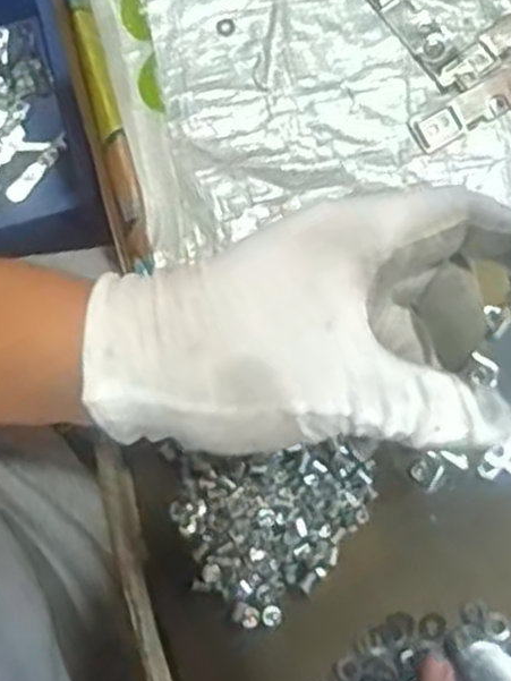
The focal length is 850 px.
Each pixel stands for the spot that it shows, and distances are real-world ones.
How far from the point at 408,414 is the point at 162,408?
0.233 feet

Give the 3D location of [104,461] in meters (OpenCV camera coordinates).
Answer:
(-0.059, 0.047, 0.346)

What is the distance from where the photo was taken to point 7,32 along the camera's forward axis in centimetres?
110.2

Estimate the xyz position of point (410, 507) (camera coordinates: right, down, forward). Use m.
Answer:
(0.063, 0.066, 0.359)

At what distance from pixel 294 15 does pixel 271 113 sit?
0.058 metres

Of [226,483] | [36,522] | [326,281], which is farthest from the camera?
[36,522]

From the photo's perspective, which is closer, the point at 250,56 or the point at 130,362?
the point at 130,362

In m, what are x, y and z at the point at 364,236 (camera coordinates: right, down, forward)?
(0.033, -0.032, 0.256)

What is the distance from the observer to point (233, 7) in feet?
1.461

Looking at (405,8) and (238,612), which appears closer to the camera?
(238,612)

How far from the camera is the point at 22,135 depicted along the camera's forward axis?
3.591ft

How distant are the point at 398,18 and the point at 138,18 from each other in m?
0.142

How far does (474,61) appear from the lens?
441 mm

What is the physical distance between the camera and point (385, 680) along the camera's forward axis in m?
0.349

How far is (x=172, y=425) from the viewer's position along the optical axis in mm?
259

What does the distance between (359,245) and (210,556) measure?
0.150 metres

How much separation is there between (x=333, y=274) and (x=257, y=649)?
168 mm

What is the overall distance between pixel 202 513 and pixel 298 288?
0.428 ft

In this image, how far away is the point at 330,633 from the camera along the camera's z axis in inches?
13.85

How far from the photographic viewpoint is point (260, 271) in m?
0.252

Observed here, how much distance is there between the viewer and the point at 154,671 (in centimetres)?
34.0

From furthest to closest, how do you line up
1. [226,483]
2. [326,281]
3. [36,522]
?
[36,522], [226,483], [326,281]

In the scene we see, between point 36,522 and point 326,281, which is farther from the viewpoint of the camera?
point 36,522
